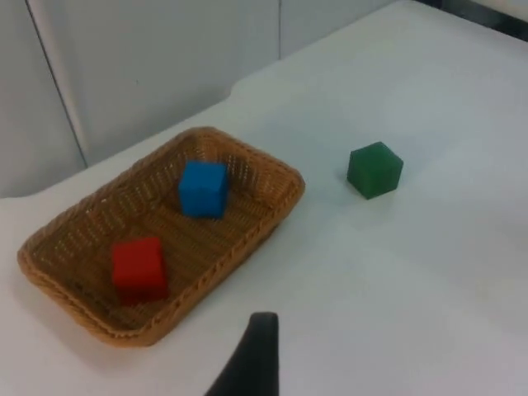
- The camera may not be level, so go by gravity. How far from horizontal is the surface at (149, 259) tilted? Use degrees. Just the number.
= 1
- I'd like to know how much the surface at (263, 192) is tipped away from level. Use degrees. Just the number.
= 72
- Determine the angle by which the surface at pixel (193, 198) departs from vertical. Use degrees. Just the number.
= 3
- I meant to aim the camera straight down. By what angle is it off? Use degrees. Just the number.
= 46
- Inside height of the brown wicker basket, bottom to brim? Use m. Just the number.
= 0.054
